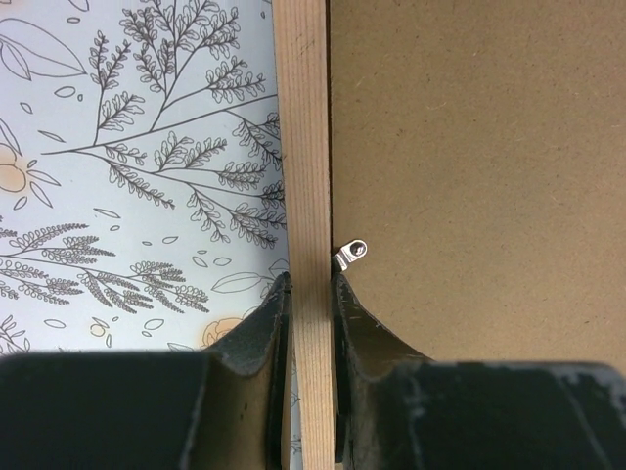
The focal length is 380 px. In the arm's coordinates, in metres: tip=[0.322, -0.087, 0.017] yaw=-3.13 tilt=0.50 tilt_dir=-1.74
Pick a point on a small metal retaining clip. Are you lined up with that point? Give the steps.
Small metal retaining clip: at (351, 253)
Where the gripper would land: (313, 286)
Gap right in the picture ~ 0.015 m
Gap up in the picture ~ 0.011 m
Picture right, in the arm's axes = (cos(yaw), sin(yaw)) = (cos(-3.13), sin(-3.13)) = (-1.000, -0.012)
Picture up, in the arm's axes = (-sin(yaw), cos(yaw)) = (0.012, -1.000)
Move = gap right * picture right + gap up * picture up = 0.015 * (-1.000, -0.012) + 0.011 * (0.012, -1.000) = (-0.015, -0.011) m
New position = tip + move = (0.322, -0.087) + (-0.015, -0.011) = (0.307, -0.098) m
Length of the move = sqrt((-0.015)**2 + (-0.011)**2) = 0.019 m
Lined up (within 0.02 m)? 0.019 < 0.02, so yes
